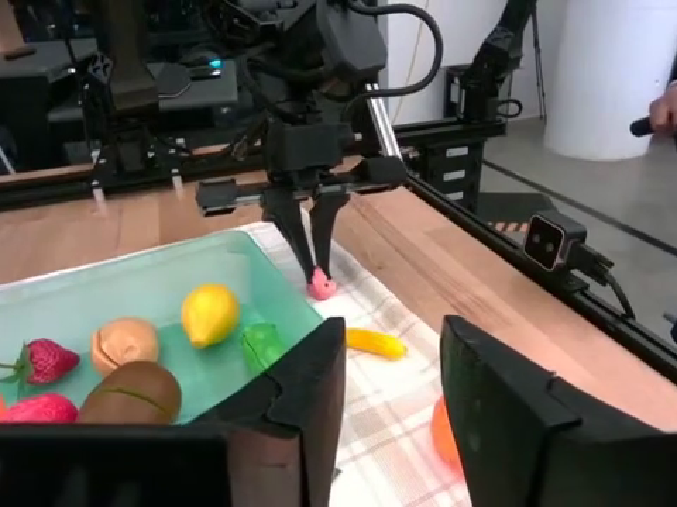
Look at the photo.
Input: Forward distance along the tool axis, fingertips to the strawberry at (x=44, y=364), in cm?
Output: 17.2 cm in the pointing direction.
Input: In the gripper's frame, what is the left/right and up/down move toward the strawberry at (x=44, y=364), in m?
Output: Shift 0.225 m to the left and 0.121 m down.
